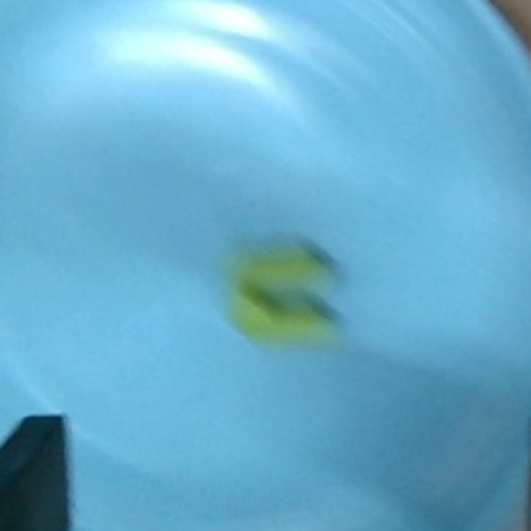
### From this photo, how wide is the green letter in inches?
0.9

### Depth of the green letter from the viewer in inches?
8.7

